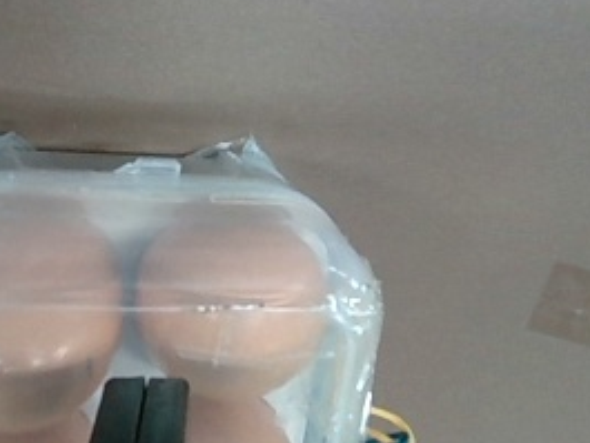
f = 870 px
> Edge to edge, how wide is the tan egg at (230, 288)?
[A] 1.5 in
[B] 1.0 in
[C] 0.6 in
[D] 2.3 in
A
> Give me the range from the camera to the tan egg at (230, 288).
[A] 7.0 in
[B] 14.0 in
A
